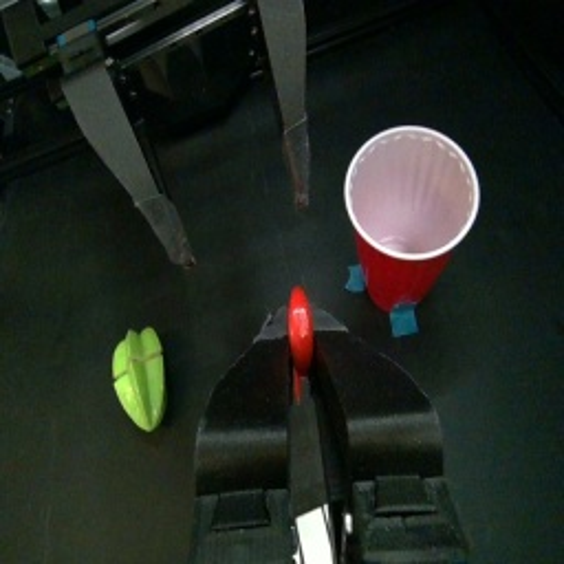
- I need to know which of the point at (x=463, y=210) and the point at (x=34, y=95) is farther from the camera.
[A] the point at (x=463, y=210) [B] the point at (x=34, y=95)
- B
- What's the distance from my viewpoint to the point at (x=485, y=217)?
[A] 7.9 cm [B] 37.2 cm [C] 80.8 cm [D] 17.1 cm
- B
- Is the point at (x=410, y=468) nearer to the camera than the point at (x=384, y=331), or the other way round?
[A] the point at (x=410, y=468) [B] the point at (x=384, y=331)
- A
- What's the distance to the point at (x=126, y=443) from the camera position?
[A] 34.1 cm [B] 19.2 cm
- A
